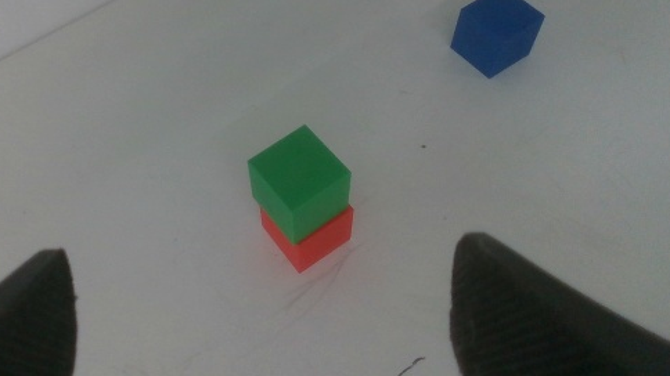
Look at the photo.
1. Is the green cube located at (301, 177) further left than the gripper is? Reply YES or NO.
NO
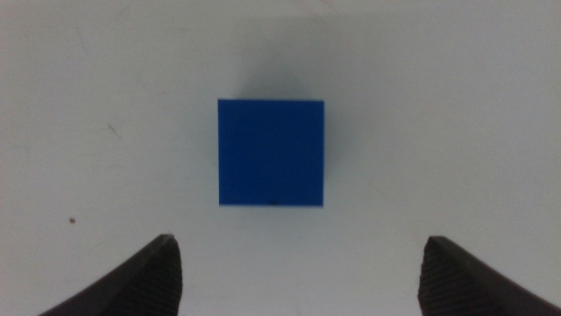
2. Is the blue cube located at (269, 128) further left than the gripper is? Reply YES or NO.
YES
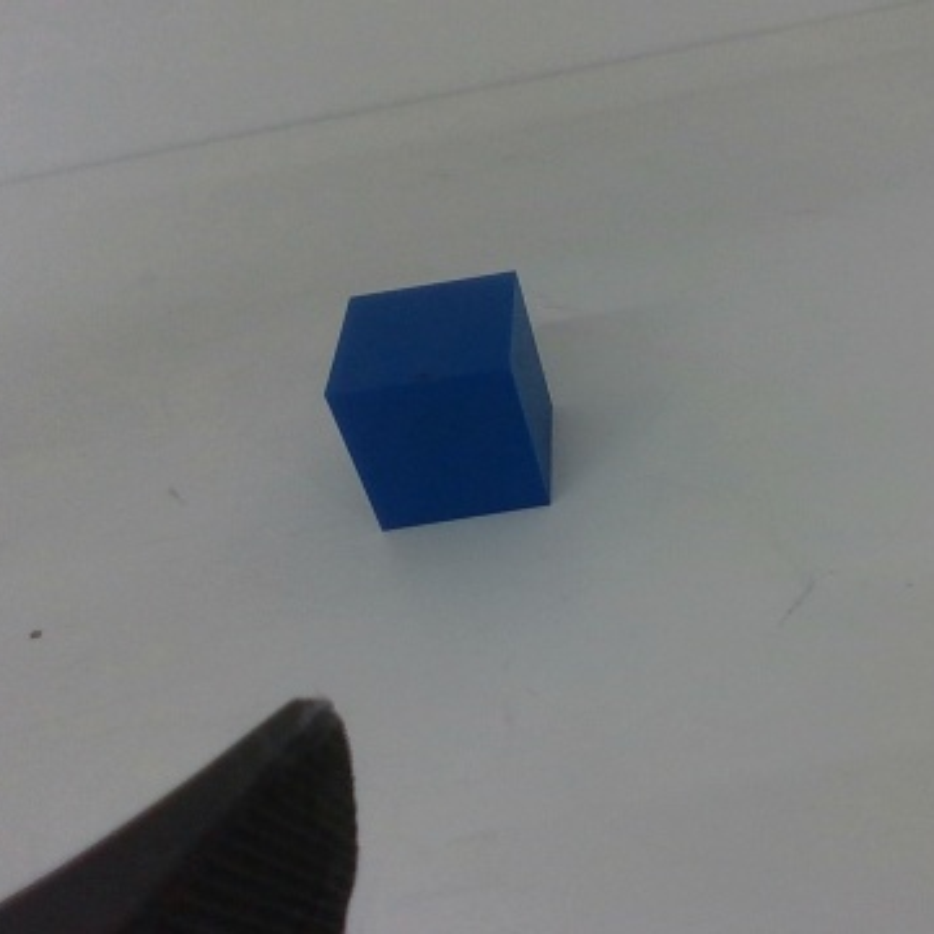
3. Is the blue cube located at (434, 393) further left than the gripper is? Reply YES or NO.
YES
